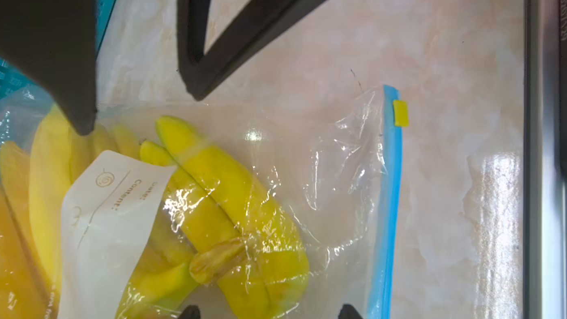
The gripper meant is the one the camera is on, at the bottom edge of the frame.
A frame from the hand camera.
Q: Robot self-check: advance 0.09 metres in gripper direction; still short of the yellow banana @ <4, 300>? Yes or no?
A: No
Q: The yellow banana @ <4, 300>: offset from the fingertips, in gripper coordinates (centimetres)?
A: Left 15.1 centimetres, then down 4.7 centimetres, then forward 4.2 centimetres
